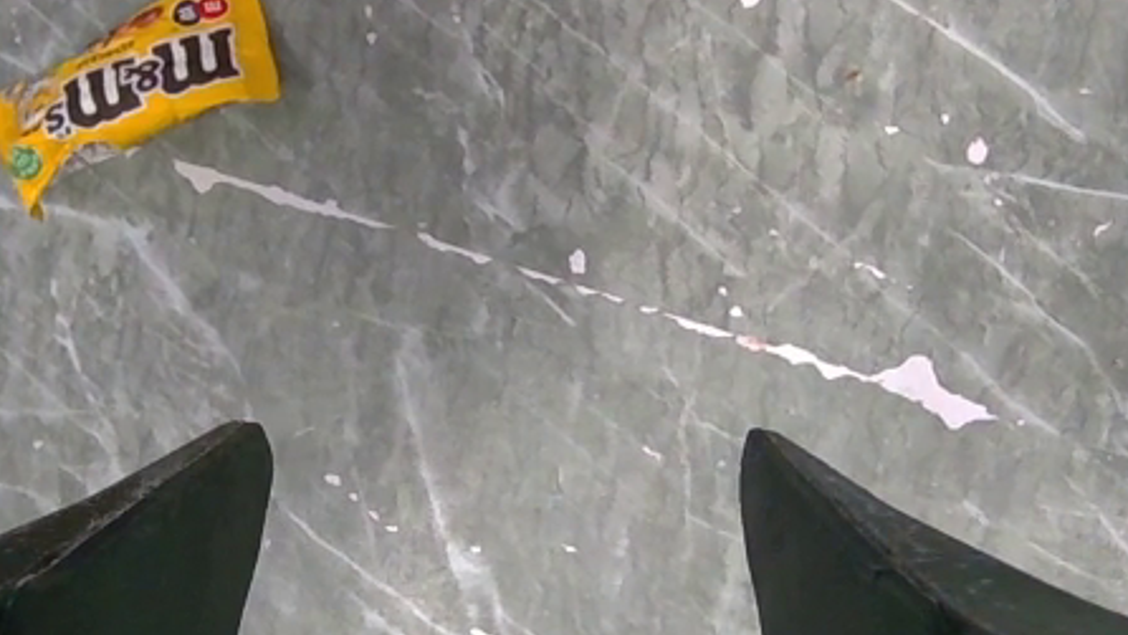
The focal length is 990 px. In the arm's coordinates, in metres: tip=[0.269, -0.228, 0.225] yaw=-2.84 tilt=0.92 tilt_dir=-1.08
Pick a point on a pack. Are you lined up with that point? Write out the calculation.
Pack: at (132, 89)
Where the gripper would land, going straight down: (700, 404)
Offset right in the image ≈ -0.213 m
Offset up in the image ≈ 0.121 m
Image right, in the arm's axes = (cos(yaw), sin(yaw)) = (cos(-2.84), sin(-2.84)) = (-0.955, -0.297)
Image up, in the arm's axes = (-sin(yaw), cos(yaw)) = (0.297, -0.955)
Move = offset right · image right + offset up · image up = -0.213 · (-0.955, -0.297) + 0.121 · (0.297, -0.955) = (0.239, -0.052) m
Goal = tip + move = (0.269, -0.228) + (0.239, -0.052) = (0.508, -0.280) m
Distance to move = √(0.239² + (-0.052)²) = 0.245 m
Lined up (within 0.02 m)? 0.245 ≥ 0.02, so no
